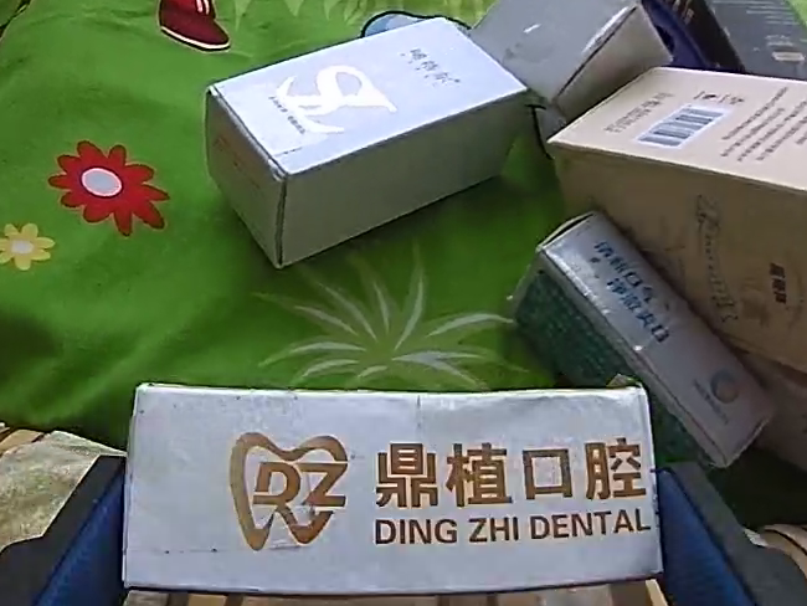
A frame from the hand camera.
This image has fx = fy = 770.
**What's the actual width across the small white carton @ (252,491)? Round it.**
3 centimetres

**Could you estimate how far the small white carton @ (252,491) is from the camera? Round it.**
10 centimetres

